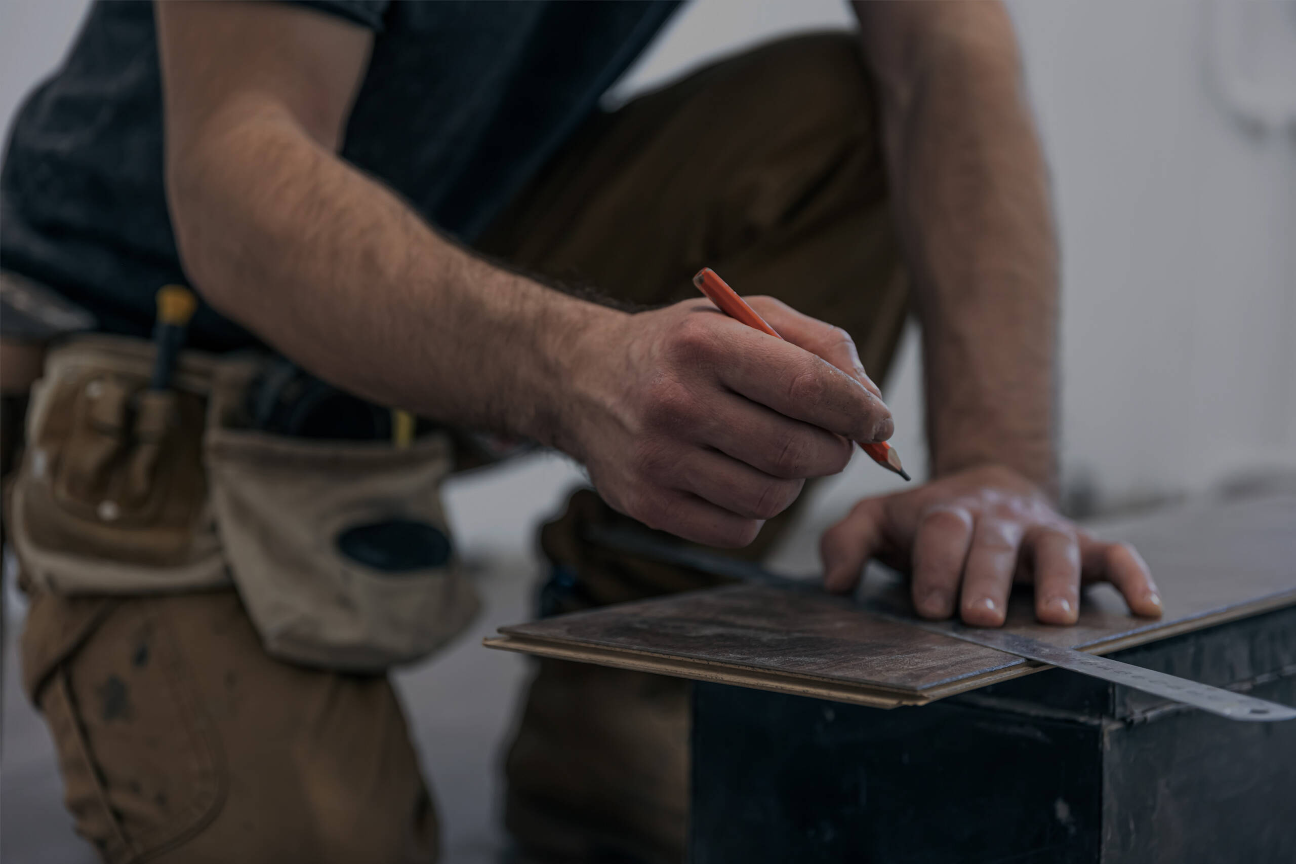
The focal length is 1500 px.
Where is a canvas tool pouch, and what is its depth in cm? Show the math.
Pixel: (315, 529)
Edges: (211, 387), (434, 649)
Span in pixels = √((434 - 211)² + (649 - 387)²) = 344 px
Real span ≈ 17.2 cm
Depth = focal length · real span / span in pixels = 1500 · 17.2 / 344 = 75.0 cm
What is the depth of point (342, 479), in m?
0.772
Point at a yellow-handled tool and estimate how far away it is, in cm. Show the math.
Pixel: (170, 331)
Edges: (157, 389), (180, 285)
Span in pixels = √((180 - 157)² + (389 - 285)²) = 107 px
Real span ≈ 5.3 cm
Depth = focal length · real span / span in pixels = 1500 · 5.3 / 107 = 74.3 cm
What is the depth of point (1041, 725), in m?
0.519
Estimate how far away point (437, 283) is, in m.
0.570
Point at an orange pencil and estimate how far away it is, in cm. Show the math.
Pixel: (761, 324)
Edges: (699, 270), (908, 477)
Span in pixels = √((908 - 699)² + (477 - 270)²) = 294 px
Real span ≈ 10.1 cm
Depth = focal length · real span / span in pixels = 1500 · 10.1 / 294 = 51.5 cm
